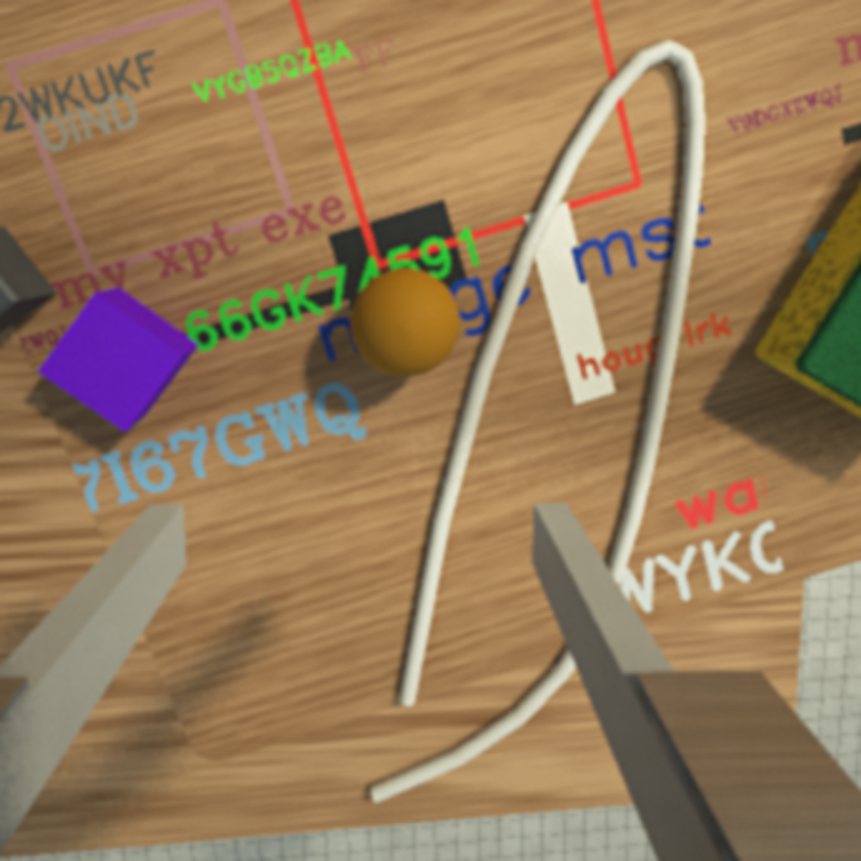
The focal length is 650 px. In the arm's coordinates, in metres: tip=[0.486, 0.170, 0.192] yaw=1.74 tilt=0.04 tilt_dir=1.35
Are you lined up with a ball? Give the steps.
Ball: at (404, 321)
Where the gripper would land: (365, 403)
Offset right in the image ≈ 0.014 m
Offset up in the image ≈ 0.039 m
Image right, in the arm's axes = (cos(yaw), sin(yaw)) = (cos(1.74), sin(1.74)) = (-0.168, 0.986)
Image up, in the arm's axes = (-sin(yaw), cos(yaw)) = (-0.986, -0.168)
Move = offset right * image right + offset up * image up = 0.014 * (-0.168, 0.986) + 0.039 * (-0.986, -0.168) = (-0.041, 0.007) m
New position = tip + move = (0.486, 0.170) + (-0.041, 0.007) = (0.445, 0.177) m
Length of the move = sqrt((-0.041)^2 + 0.007^2) = 0.042 m
Lined up (within 0.02 m)? 0.042 >= 0.02, so no
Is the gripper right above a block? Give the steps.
Block: at (118, 356)
Where the gripper would land: (365, 403)
Offset right in the image ≈ -0.087 m
Offset up in the image ≈ 0.024 m
Image right, in the arm's axes = (cos(yaw), sin(yaw)) = (cos(1.74), sin(1.74)) = (-0.168, 0.986)
Image up, in the arm's axes = (-sin(yaw), cos(yaw)) = (-0.986, -0.168)
Move = offset right * image right + offset up * image up = -0.087 * (-0.168, 0.986) + 0.024 * (-0.986, -0.168) = (-0.009, -0.090) m
New position = tip + move = (0.486, 0.170) + (-0.009, -0.090) = (0.477, 0.080) m
Length of the move = sqrt((-0.009)^2 + (-0.090)^2) = 0.090 m
Lined up (within 0.02 m)? 0.090 >= 0.02, so no
